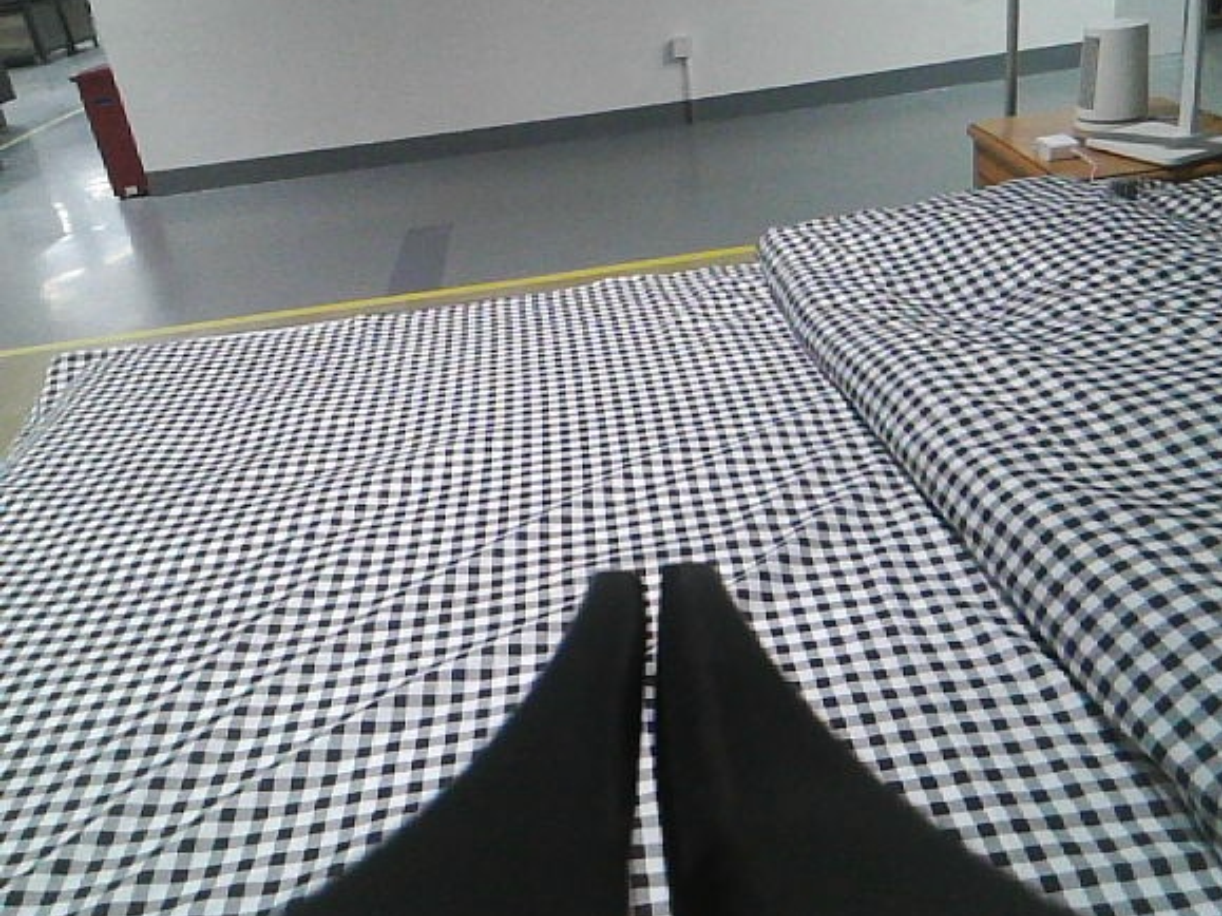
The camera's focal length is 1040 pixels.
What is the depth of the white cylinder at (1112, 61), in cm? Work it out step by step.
Actual size ≈ 17.4 cm
Opposite edges: (1112, 22), (1112, 121)
Size in the image = 121 - 22 = 99 px
Depth = focal length × actual size / size in the image = 1040 × 17.4 / 99 = 182.8 cm
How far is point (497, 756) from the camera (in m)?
0.078
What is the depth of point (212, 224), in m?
4.171
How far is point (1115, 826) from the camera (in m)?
0.614
